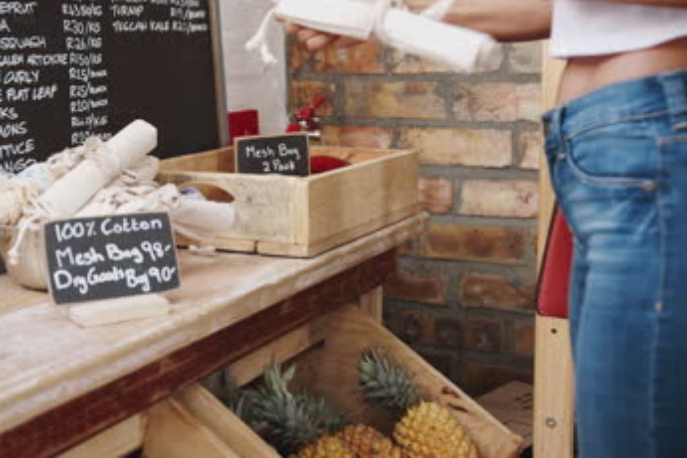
Question: Which of the two, the rolled cotton bag @ (x=98, y=168) or the spot at (x=460, y=154), is further from the camera?
a: the rolled cotton bag @ (x=98, y=168)
b: the spot at (x=460, y=154)
Answer: b

Question: What is the depth value of the price tag @ (x=110, y=257)?
a: 1.6 metres
b: 0.9 metres
Answer: a

Question: Let me know the depth of the wooden crate @ (x=305, y=198).
a: 1.3 metres
b: 0.9 metres
c: 0.6 metres
d: 1.8 metres
Answer: d

